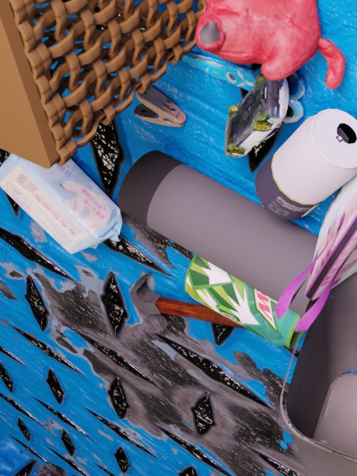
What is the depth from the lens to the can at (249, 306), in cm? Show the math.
Edges: (186, 272), (300, 337)
Actual span parallel to the image plane ≈ 15.4 cm
Span in pixels = √((300 - 186)² + (337 - 272)²) = 131 px
Focal length ≈ 710 px
Depth = focal length × actual span / span in pixels = 710 × 15.4 / 131 = 83.5 cm
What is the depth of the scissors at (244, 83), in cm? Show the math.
Edges: (191, 52), (300, 119)
Actual span parallel to the image plane ≈ 12.0 cm
Span in pixels = √((300 - 191)² + (119 - 52)²) = 128 px
Depth = focal length × actual span / span in pixels = 710 × 12.0 / 128 = 66.6 cm
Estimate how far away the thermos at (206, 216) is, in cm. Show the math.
Edges: (127, 172), (301, 270)
Actual span parallel to the image plane ≈ 21.9 cm
Span in pixels = √((301 - 127)² + (270 - 172)²) = 200 px
Depth = focal length × actual span / span in pixels = 710 × 21.9 / 200 = 77.7 cm
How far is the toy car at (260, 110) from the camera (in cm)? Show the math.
Edges: (287, 81), (225, 153)
Actual span parallel to the image plane ≈ 8.7 cm
Span in pixels = √((287 - 225)² + (153 - 81)²) = 95 px
Depth = focal length × actual span / span in pixels = 710 × 8.7 / 95 = 65.0 cm
